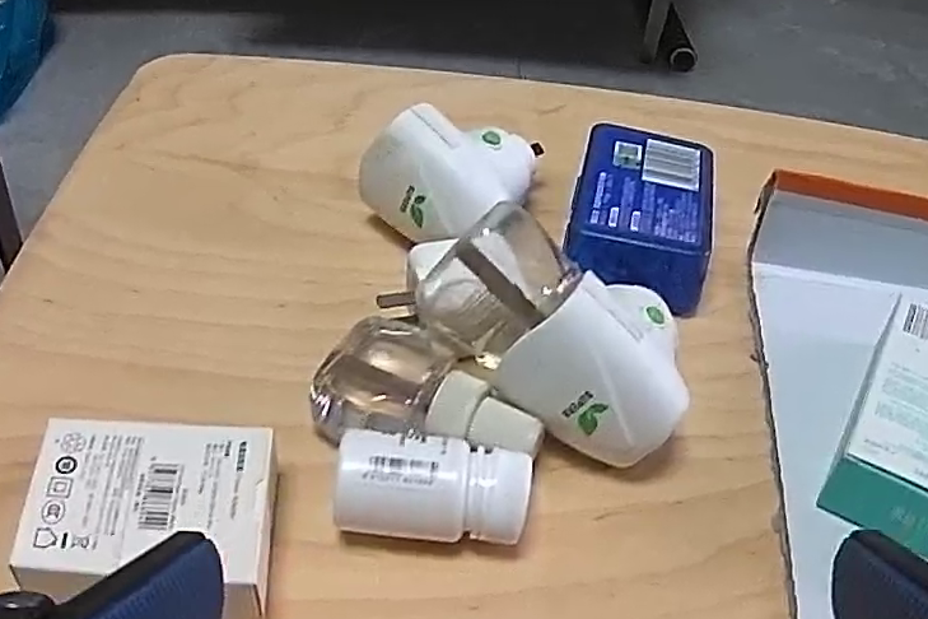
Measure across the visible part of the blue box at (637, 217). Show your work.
Real size: about 5.8 cm
Edge pixels: (571, 203), (711, 234)
Size in pixels = sqrt((711 - 571)^2 + (234 - 203)^2) = 143 px
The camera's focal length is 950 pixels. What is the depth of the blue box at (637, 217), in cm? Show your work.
Depth = focal length * real size / size in pixels = 950 * 5.8 / 143 = 38.5 cm
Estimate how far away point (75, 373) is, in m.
0.32
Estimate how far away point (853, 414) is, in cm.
32.5
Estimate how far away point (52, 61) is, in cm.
117.6
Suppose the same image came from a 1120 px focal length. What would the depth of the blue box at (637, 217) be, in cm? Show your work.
Depth = focal length * real size / size in pixels = 1120 * 5.8 / 143 = 45.4 cm
